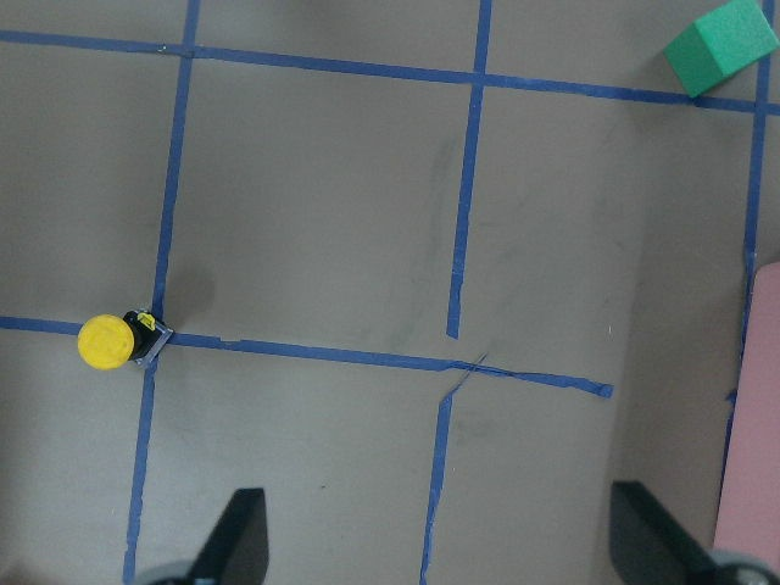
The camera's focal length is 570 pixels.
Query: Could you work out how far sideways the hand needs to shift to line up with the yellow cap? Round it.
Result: 22 cm left
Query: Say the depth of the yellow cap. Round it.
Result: 40 cm
